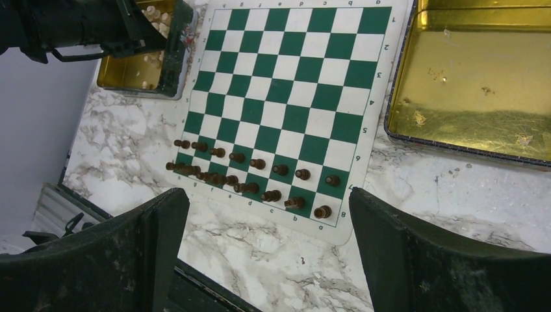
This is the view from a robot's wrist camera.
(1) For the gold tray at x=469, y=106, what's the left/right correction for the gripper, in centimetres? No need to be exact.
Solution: Right: 22 centimetres
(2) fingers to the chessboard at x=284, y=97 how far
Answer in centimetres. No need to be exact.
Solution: About 29 centimetres
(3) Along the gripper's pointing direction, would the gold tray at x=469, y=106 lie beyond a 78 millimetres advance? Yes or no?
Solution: Yes
